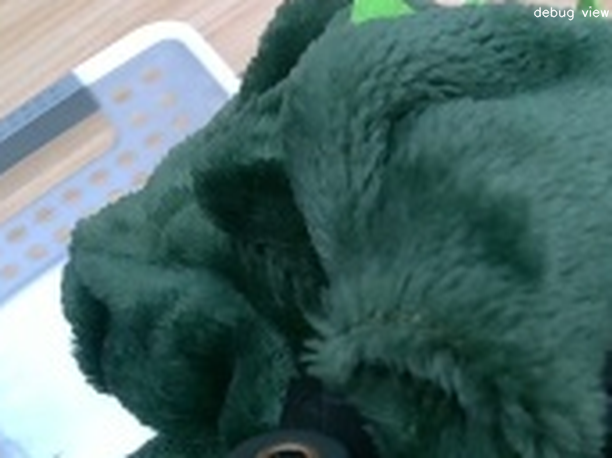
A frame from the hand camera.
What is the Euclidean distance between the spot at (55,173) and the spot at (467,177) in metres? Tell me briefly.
Roughly 0.322 m.

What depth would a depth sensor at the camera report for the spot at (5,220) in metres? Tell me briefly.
Roughly 0.336 m from the viewpoint.

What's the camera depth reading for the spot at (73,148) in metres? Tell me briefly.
Looks like 0.376 m.

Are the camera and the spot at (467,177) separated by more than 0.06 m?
yes

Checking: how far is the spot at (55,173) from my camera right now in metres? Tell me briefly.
0.372 m or so.

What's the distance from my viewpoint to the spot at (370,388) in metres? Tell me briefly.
The spot at (370,388) sits about 0.079 m away.

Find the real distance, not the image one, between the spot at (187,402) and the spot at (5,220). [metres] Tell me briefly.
roughly 0.234 m

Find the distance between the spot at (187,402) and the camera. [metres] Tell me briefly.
I'd say 0.130 m.

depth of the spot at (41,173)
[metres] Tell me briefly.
I'd say 0.368 m.

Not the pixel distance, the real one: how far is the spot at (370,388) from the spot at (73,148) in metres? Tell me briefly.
Estimated: 0.323 m.

